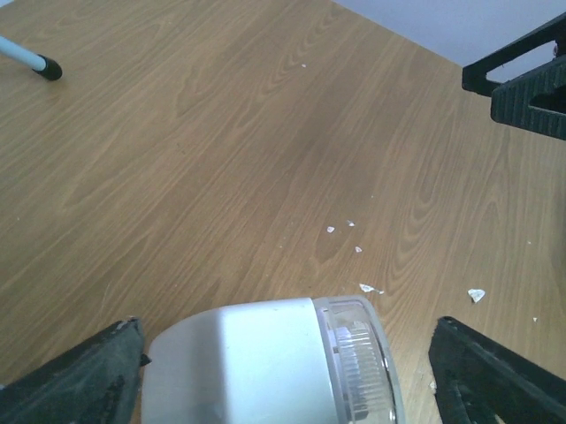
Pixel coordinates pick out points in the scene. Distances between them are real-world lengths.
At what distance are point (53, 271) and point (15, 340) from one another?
51 mm

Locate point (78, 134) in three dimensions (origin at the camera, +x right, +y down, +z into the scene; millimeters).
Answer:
(-189, -75, 320)

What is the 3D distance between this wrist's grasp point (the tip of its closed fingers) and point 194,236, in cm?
21.5

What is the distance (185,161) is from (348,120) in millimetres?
190

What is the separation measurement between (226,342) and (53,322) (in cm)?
23.1

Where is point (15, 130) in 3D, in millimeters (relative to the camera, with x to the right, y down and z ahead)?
(-241, -77, 310)

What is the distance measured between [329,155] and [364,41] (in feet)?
0.705

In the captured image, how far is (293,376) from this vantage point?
0.076 meters

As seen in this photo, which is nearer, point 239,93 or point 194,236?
point 194,236

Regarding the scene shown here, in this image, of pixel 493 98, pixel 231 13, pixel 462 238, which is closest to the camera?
pixel 493 98

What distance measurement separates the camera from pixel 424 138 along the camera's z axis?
0.407 metres

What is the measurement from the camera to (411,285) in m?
0.314

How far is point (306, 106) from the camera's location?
394 mm

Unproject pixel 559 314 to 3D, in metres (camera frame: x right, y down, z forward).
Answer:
(0.267, 0.095, 0.330)

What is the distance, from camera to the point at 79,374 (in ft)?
0.223

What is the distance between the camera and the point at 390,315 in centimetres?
29.6

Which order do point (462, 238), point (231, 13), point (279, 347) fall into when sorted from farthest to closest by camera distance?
point (231, 13) > point (462, 238) > point (279, 347)

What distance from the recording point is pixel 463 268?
0.333 m

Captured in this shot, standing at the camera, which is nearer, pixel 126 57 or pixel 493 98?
pixel 493 98

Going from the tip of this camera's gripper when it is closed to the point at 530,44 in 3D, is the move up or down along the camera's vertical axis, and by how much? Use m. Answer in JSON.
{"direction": "up", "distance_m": 0.144}

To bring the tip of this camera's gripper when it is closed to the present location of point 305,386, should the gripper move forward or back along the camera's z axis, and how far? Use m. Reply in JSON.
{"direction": "back", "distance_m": 0.020}

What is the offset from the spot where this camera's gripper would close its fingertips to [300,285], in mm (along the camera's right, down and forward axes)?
(15, 25, 198)

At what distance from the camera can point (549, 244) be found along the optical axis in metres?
0.369

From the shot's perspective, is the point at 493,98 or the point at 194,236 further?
the point at 194,236

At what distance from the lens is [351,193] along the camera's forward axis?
34.9 centimetres

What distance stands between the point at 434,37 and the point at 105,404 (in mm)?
616

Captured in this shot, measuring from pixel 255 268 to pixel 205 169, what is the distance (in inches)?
4.27
